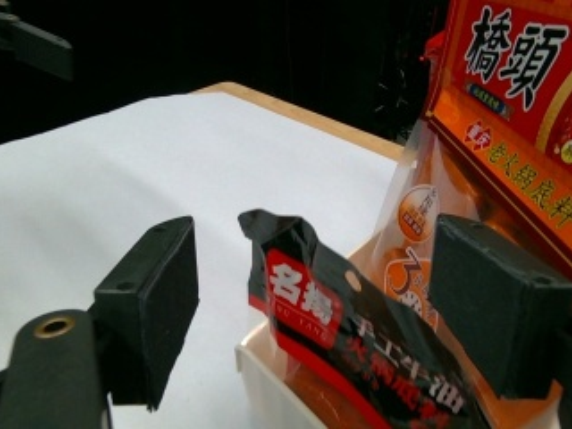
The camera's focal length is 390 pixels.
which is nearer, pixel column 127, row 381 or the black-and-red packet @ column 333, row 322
pixel column 127, row 381
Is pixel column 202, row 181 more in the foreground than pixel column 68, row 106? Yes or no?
yes
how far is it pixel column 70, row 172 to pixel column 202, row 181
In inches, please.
6.6 inches
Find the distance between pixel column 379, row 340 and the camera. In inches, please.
5.5 inches
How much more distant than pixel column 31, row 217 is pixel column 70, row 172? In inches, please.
2.7 inches
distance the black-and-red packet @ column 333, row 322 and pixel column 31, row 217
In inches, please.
15.1 inches
